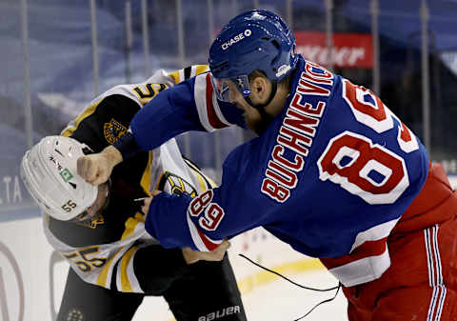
Measured from the camera, the hockey player at x=122, y=220 is 2.60 m away.
In camera coordinates, the blue hockey jersey has a depth of 2.16 m.
The additional distance from the camera to the spot at x=116, y=124, beyond the white hockey helmet at x=57, y=177, is 0.38 m.
The z-distance from the camera to the spot at x=340, y=241 is 2.40 m.
Relative to the camera, the blue hockey helmet at x=251, y=50 sits at a depth of 2.16 m.
